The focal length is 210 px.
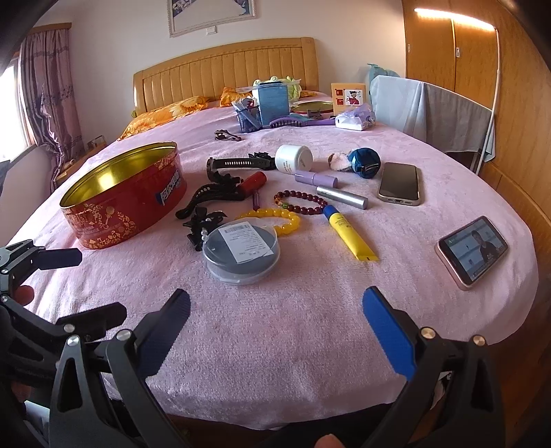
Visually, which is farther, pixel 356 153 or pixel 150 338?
pixel 356 153

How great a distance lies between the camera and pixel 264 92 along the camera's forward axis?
68.3 centimetres

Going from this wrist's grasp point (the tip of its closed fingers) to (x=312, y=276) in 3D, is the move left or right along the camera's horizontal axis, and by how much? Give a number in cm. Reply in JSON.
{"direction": "right", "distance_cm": 3.0}

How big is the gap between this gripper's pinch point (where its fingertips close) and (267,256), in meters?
0.062

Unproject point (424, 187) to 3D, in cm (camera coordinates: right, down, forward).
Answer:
(25.9, -7.3, 30.2)

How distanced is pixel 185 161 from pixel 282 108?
44.9 centimetres

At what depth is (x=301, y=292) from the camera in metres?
0.176

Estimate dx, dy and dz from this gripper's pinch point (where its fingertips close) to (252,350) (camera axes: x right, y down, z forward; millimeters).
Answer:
(-21, 56, 13)

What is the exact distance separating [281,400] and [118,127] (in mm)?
2704

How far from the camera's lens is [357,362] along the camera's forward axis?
12.8 cm

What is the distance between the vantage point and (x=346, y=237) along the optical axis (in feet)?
0.703

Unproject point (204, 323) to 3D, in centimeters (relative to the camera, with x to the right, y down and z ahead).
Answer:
(-6.1, 7.8, 15.6)

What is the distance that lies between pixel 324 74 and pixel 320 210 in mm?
1966

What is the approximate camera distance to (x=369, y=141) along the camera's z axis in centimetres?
50.0

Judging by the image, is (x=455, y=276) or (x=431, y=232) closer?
(x=455, y=276)

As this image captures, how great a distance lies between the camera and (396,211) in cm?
26.2

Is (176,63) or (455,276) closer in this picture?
(455,276)

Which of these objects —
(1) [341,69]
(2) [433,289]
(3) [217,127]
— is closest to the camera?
(2) [433,289]

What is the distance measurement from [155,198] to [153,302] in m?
0.175

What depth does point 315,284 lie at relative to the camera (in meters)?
0.181

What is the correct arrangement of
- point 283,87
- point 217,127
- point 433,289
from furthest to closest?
1. point 217,127
2. point 283,87
3. point 433,289

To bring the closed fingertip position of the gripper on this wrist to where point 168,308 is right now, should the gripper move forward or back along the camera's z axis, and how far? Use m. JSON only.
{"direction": "back", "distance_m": 0.043}

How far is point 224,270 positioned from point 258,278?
31 millimetres

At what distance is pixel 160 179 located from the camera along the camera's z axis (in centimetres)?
28.1

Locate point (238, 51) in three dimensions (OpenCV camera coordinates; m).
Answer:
(-0.351, -1.573, 1.349)

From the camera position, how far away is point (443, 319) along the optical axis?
0.449 ft

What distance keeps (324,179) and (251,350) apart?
0.902 ft
